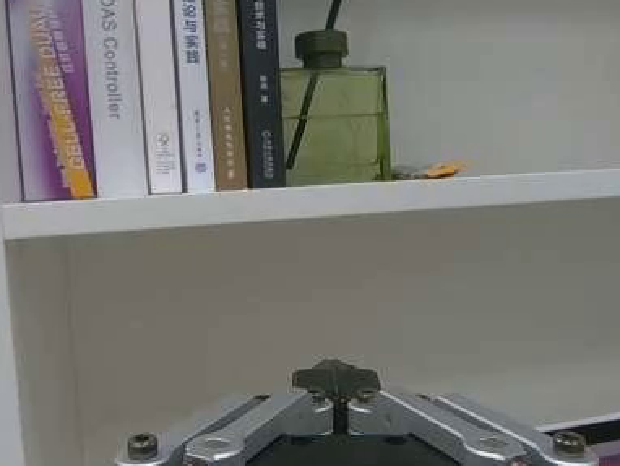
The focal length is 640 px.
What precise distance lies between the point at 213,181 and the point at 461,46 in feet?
1.166

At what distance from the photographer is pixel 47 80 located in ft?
1.240

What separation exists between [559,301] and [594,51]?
268mm

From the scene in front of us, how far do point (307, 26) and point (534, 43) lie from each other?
242 mm

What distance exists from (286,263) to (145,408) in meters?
0.184

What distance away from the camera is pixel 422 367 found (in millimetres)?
644

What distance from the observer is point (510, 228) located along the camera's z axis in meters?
0.662

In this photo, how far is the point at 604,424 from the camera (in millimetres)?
331

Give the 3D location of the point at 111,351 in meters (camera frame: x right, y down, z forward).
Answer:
(-0.178, 0.106, 0.569)

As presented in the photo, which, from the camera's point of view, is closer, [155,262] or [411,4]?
[155,262]

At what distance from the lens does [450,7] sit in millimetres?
634

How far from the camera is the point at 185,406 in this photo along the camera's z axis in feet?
1.929

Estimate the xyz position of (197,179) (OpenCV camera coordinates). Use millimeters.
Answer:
(-70, -33, 396)

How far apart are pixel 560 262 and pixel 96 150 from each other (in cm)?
49.8

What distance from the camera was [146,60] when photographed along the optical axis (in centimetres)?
38.6

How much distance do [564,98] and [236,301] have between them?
1.310 feet

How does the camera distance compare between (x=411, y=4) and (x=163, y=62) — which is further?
(x=411, y=4)

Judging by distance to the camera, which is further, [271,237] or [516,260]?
[516,260]

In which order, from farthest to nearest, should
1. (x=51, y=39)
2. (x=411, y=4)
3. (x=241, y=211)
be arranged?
(x=411, y=4)
(x=51, y=39)
(x=241, y=211)

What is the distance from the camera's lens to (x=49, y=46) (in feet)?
1.238

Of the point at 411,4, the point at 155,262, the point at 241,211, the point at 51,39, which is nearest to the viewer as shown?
the point at 241,211

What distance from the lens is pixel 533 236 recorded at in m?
0.670

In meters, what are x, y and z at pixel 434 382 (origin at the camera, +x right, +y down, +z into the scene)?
(0.125, 0.151, 0.647)
